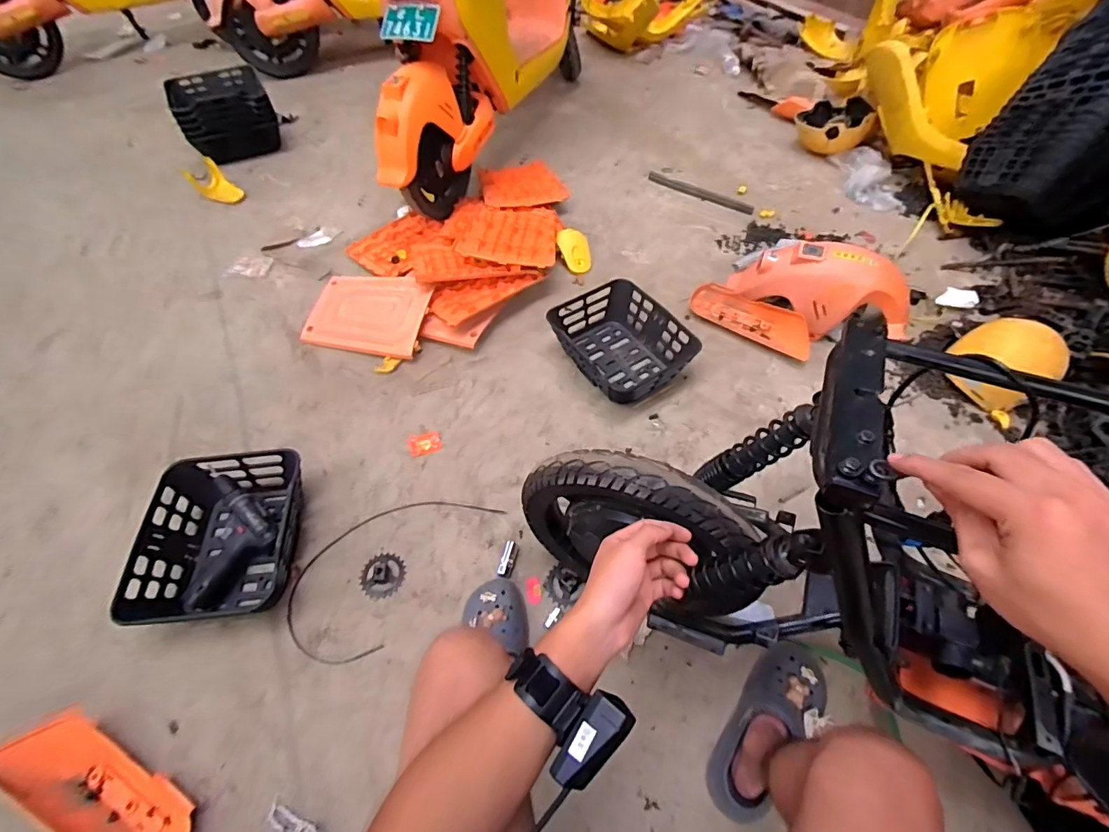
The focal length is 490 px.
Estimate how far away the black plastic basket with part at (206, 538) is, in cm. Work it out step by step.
Endpoints: (112, 620), (297, 452)
Physical size ≈ 48.9 cm
Apparent size = √((297 - 112)² + (620 - 452)²) = 250 px
Distance from the camera = focal length · physical size / apparent size = 490 · 48.9 / 250 = 95.8 cm
